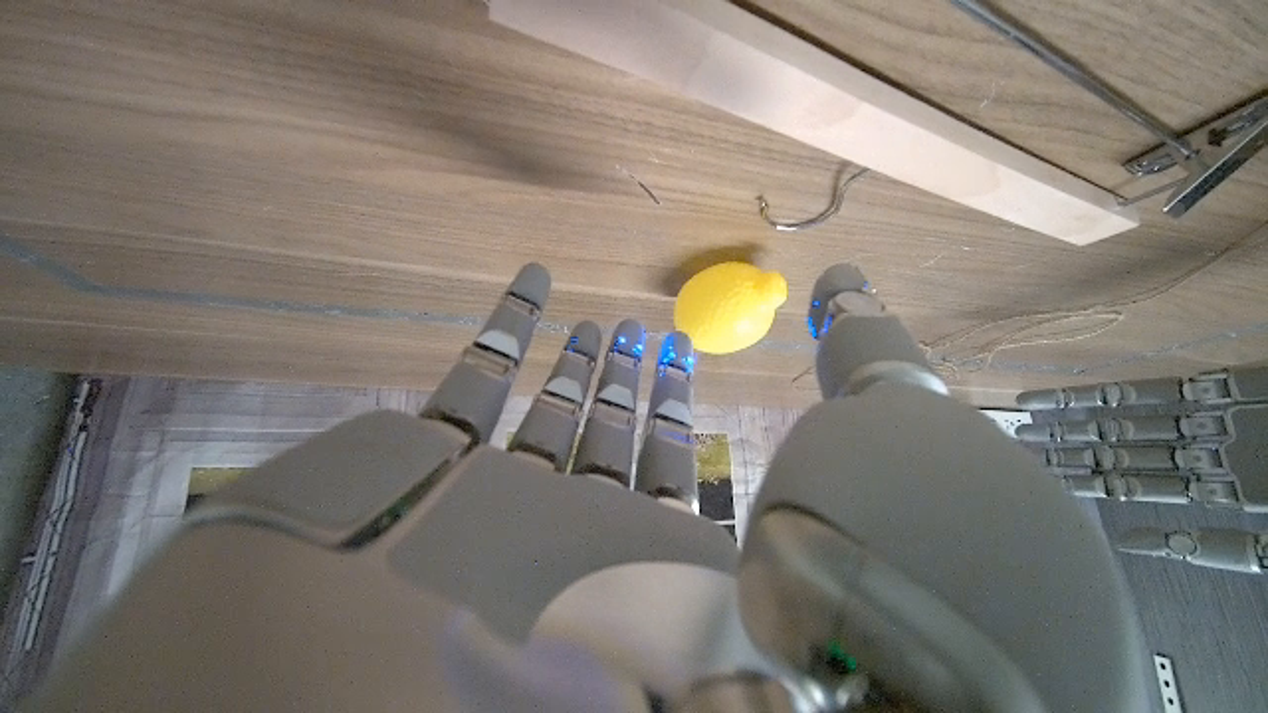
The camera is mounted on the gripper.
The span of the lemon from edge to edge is 2.6 inches.
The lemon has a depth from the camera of 11.3 inches.
